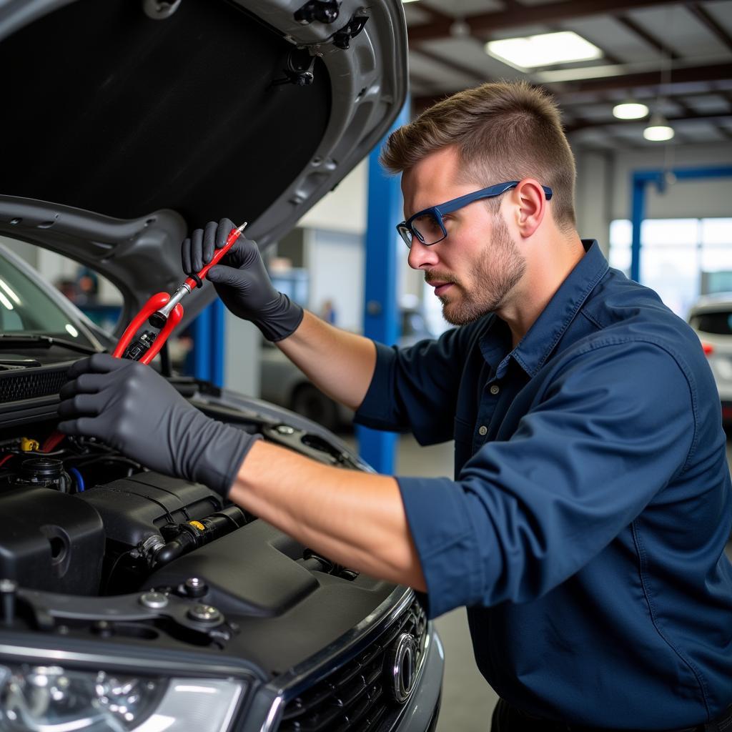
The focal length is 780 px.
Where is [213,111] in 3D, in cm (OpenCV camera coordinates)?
(-31, -51, 157)

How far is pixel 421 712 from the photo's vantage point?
4.61 feet

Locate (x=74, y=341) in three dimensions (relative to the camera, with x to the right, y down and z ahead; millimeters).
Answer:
(-792, -67, 2121)

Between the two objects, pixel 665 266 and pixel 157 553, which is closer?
pixel 157 553

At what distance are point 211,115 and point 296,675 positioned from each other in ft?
3.58

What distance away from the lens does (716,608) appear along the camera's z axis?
1.30 m

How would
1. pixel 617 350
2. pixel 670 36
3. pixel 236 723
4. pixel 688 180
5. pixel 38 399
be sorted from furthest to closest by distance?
pixel 688 180 > pixel 670 36 > pixel 38 399 > pixel 617 350 > pixel 236 723

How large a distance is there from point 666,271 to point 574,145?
3.44 m

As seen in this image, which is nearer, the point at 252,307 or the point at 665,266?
the point at 252,307

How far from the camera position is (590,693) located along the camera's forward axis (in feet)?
4.07

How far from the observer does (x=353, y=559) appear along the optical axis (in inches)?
40.0

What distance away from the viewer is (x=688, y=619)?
1.27 metres

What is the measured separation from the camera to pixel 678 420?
1.12 metres

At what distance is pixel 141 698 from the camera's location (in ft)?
2.98

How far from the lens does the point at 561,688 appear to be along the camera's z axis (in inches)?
49.1

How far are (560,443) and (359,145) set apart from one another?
1.19 metres

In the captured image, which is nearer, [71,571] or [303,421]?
[71,571]

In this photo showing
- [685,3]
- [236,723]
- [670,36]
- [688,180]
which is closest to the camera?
[236,723]

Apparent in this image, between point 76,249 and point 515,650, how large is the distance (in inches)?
53.9

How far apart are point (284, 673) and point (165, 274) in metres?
1.30

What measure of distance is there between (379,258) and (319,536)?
282 centimetres

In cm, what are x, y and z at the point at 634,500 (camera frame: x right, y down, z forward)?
(36, 18, 106)

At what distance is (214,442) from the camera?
40.9 inches
